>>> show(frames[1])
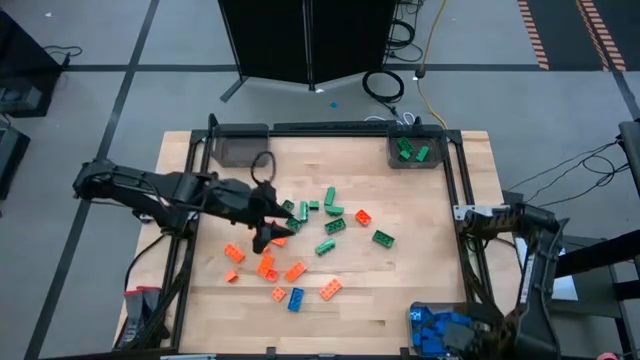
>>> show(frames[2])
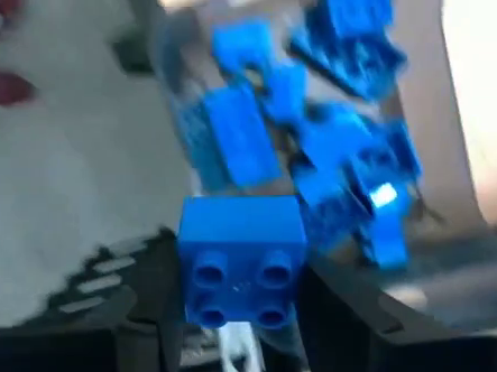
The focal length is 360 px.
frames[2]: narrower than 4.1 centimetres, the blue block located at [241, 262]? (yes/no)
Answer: Yes.
